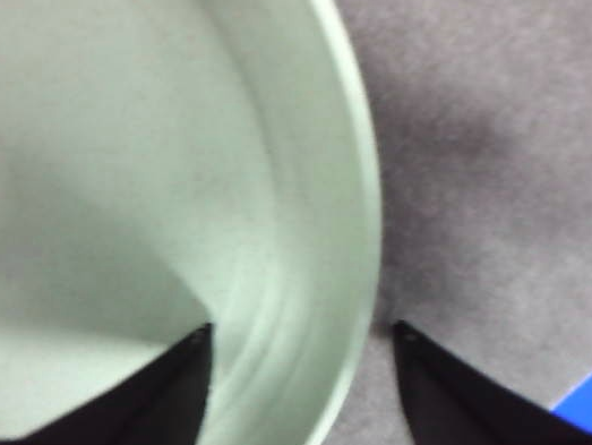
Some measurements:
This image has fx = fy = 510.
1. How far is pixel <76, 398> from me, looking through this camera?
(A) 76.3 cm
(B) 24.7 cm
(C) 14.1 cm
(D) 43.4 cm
(C)
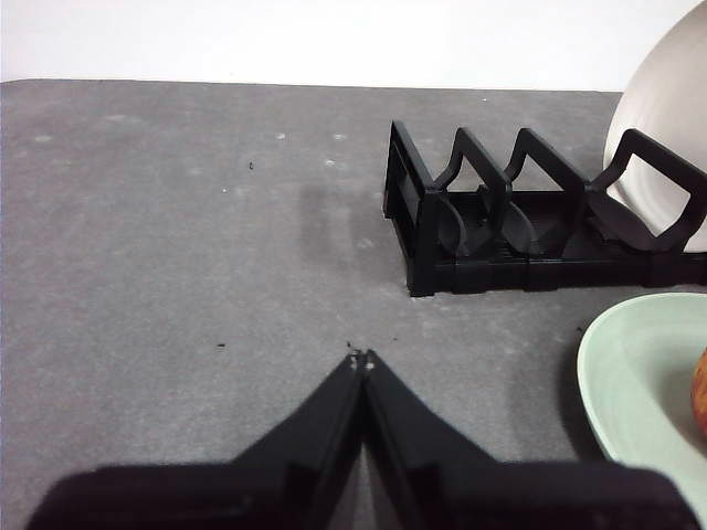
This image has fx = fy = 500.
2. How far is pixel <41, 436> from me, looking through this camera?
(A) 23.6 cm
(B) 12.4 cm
(A)
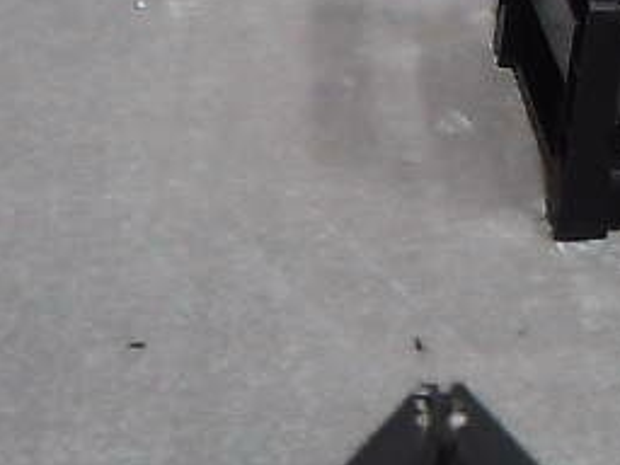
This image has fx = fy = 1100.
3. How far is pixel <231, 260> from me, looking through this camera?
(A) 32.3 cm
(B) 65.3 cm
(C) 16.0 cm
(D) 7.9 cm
(A)
